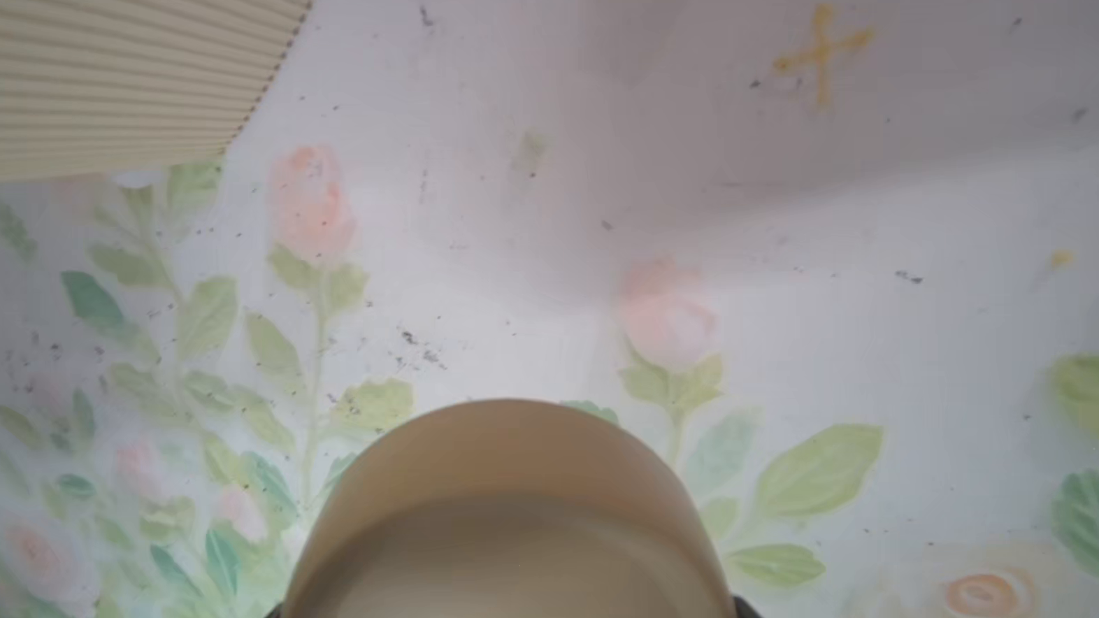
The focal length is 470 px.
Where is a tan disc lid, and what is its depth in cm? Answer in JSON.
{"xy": [506, 602], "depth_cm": 7.1}
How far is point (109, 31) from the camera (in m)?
0.13
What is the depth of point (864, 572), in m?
0.20
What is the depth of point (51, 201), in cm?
25.4
